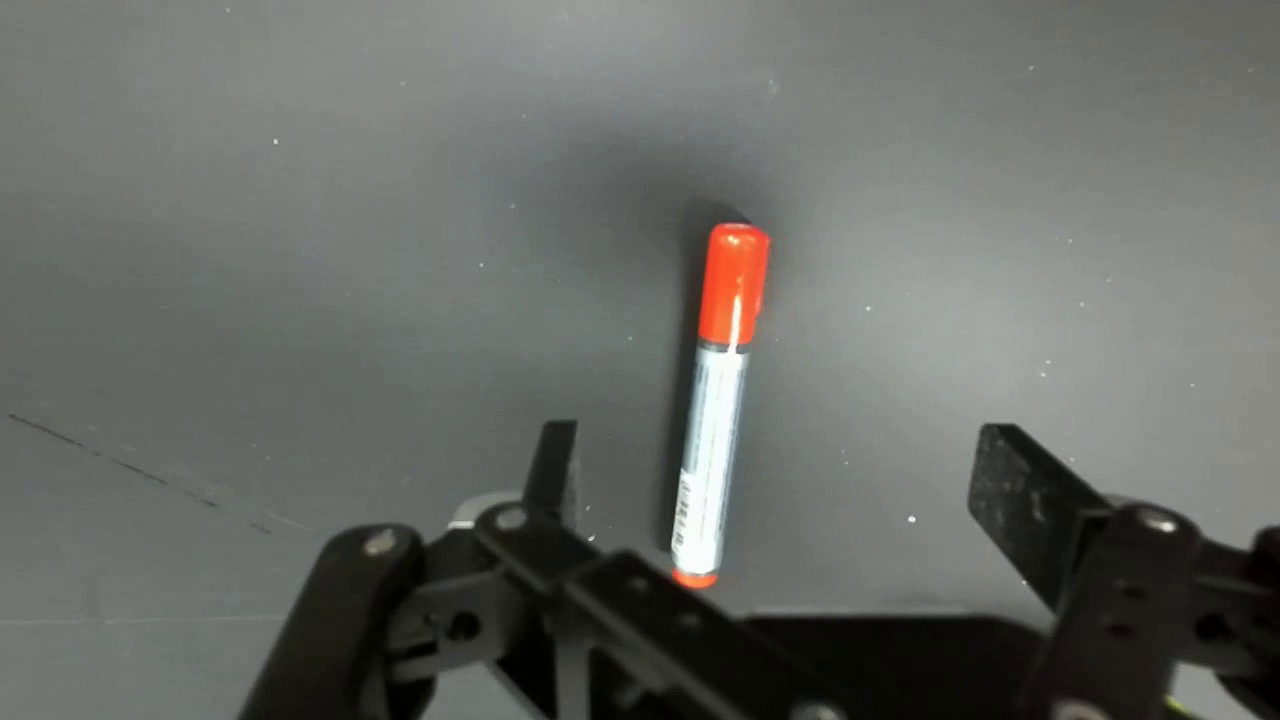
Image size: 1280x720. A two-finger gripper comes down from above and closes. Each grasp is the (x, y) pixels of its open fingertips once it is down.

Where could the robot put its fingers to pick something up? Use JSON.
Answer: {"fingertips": [[655, 403], [768, 412]]}

